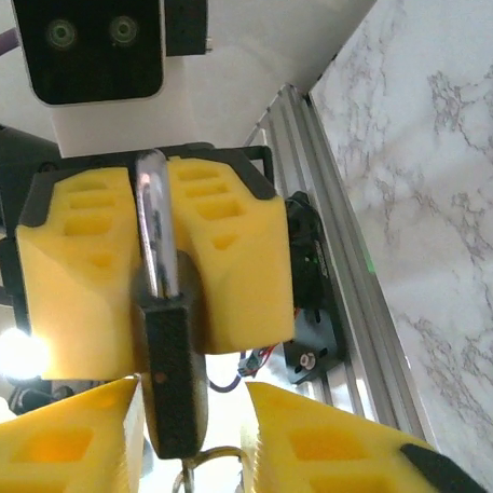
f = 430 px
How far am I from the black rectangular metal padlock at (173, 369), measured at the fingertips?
The black rectangular metal padlock at (173, 369) is 3cm away.
